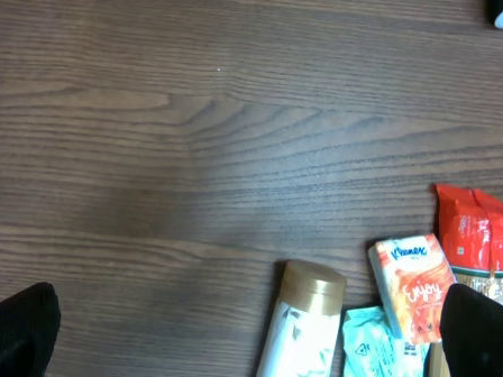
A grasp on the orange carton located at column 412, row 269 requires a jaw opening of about 2 inches.
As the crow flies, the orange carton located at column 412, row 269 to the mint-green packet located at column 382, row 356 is 3 inches.
